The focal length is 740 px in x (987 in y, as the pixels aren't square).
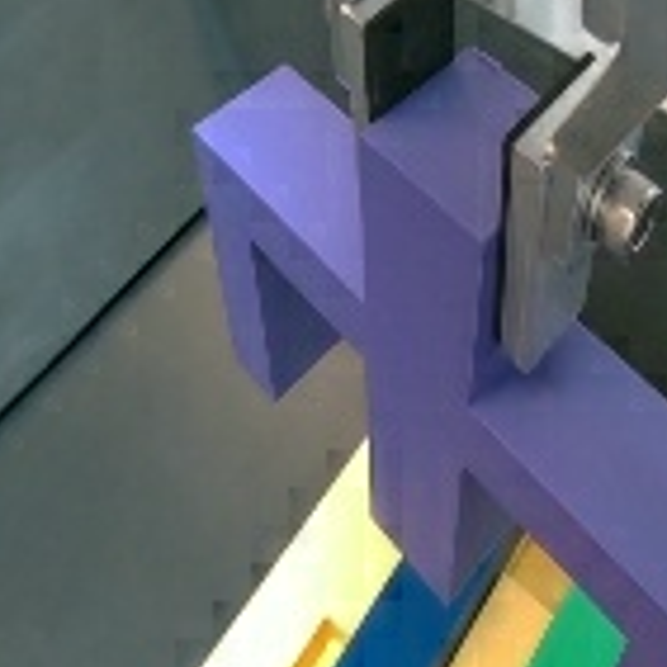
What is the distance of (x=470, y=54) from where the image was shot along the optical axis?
0.149 m

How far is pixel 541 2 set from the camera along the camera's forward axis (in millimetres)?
551

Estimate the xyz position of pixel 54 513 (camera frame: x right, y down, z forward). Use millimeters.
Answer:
(-175, 86, 486)

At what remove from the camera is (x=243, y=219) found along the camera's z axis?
0.642 feet

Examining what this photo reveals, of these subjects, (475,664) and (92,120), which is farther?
(92,120)

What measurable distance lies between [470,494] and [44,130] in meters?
0.464

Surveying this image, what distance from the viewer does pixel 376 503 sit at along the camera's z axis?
0.679 ft

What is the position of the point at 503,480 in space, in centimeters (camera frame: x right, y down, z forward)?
(3.5, 2.3, 14.9)

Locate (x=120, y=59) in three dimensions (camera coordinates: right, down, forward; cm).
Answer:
(-15.4, -15.0, 57.7)

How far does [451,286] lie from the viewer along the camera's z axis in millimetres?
135

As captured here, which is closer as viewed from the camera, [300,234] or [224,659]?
[300,234]

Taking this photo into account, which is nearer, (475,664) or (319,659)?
(475,664)

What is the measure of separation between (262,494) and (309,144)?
1.007 feet

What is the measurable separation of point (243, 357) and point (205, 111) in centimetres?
39.3

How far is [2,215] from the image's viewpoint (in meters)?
0.533

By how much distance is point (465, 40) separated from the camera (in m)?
0.458

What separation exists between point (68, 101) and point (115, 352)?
138mm

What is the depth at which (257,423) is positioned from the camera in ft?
1.645

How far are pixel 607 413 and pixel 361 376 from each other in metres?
0.368

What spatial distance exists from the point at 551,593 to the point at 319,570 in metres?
0.128

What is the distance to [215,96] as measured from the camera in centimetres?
60.5

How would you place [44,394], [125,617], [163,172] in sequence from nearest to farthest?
[125,617]
[44,394]
[163,172]

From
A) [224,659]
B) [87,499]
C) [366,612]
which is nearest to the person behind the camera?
[366,612]
